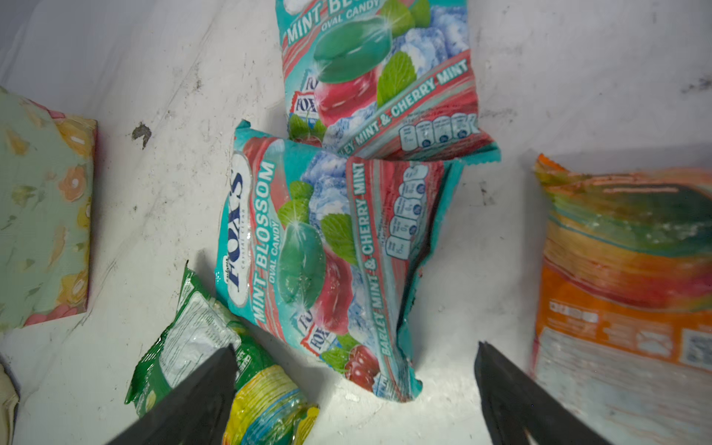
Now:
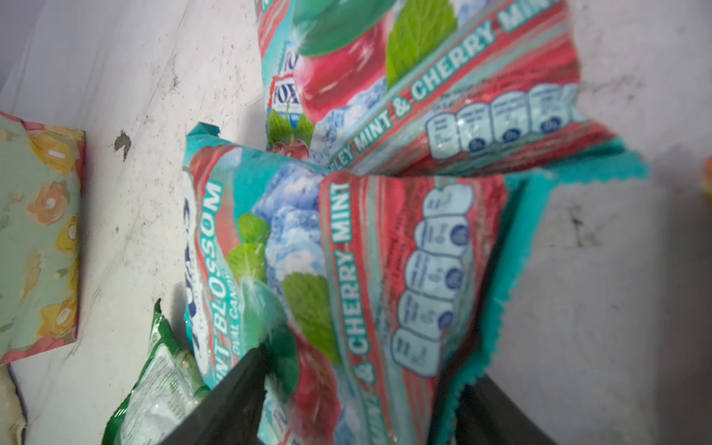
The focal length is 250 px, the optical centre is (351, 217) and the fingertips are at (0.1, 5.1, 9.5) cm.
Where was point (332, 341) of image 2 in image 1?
[352, 250]
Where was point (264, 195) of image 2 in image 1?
[308, 169]
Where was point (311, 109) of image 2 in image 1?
[326, 117]
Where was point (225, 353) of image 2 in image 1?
[262, 283]
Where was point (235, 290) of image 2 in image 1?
[279, 234]
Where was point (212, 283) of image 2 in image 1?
[259, 232]
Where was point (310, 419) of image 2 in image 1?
[331, 309]
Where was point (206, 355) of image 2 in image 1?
[245, 288]
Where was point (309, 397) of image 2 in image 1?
[330, 295]
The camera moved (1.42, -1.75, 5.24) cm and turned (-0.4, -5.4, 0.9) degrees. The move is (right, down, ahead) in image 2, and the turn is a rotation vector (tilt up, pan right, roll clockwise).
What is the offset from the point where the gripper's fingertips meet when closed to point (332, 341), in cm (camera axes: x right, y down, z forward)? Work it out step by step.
In image 1: (352, 250)
Lens distortion: small
Without the rotation = (352, 250) rotated by (0.4, 5.4, -0.9) degrees = (376, 248)
Parallax in y = 248 - 341 = -93 px
Pixels from centre = 248 - 217 = 31 px
Depth = (focal length · move down - pixels from centre · move ahead) / parallax = (250 · (-1.75) - 31 · 5.24) / (-93) = (-437.5 - 162.44) / (-93) = -599.94 / (-93) = 6.5 cm
Right of the camera ≈ -0.5 cm
Down from the camera ≈ 3.0 cm
From the fingertips = (right, down, depth) - fingertips = (-0.5, 3.0, 6.5) - (0.1, 5.1, 9.5) = (-0.6, -2.1, -3.0) cm
If I closed now, would that point be between the fingertips? no
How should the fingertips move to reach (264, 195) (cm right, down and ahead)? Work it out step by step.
In image 1: (308, 169)
Lens distortion: small
Without the rotation = (308, 169) rotated by (0.4, 5.4, -0.9) degrees = (331, 168)
Parallax in x = 331 - 264 = 67 px
Pixels from centre = 331 - 351 = -20 px
Depth = (focal length · move right - pixels from centre · move ahead) / parallax = (250 · 1.42 - (-20) · 5.24) / 67 = (355 - (-104.8)) / 67 = 459.8 / 67 = 6.9 cm
Right of the camera = (x - centre x) · depth / focal length = (264 - 351) · 6.9 / 250 = -2.4 cm
Down from the camera = (y - centre y) · depth / focal length = (195 - 217) · 6.9 / 250 = -0.6 cm
From the fingertips = (right, down, depth) - fingertips = (-2.4, -0.6, 6.9) - (0.1, 5.1, 9.5) = (-2.5, -5.7, -2.6) cm
If I closed now, would that point be between the fingertips? no
